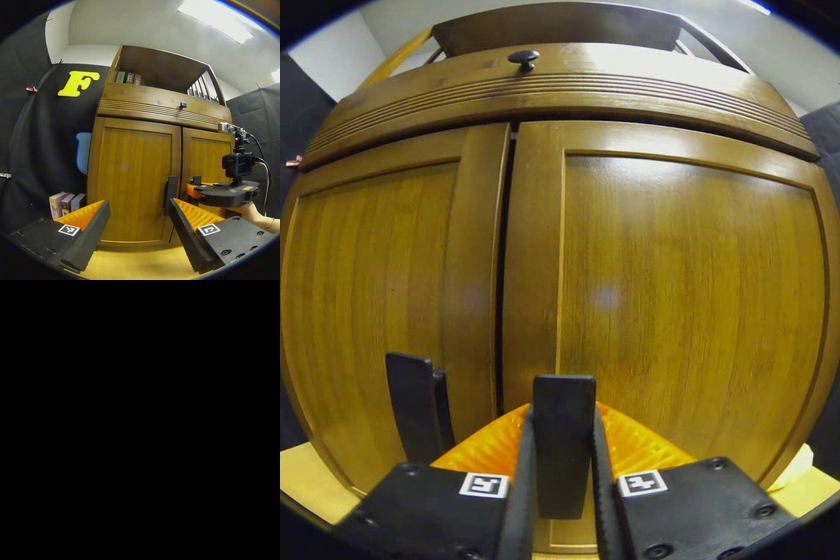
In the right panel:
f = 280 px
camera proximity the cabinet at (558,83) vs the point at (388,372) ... The point at (388,372).
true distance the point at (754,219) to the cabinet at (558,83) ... 18 cm.
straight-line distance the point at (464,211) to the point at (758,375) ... 23 cm.
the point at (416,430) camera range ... 11 cm.
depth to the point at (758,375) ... 13 cm.
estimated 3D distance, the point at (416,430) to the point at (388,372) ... 4 cm.
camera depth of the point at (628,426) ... 10 cm.
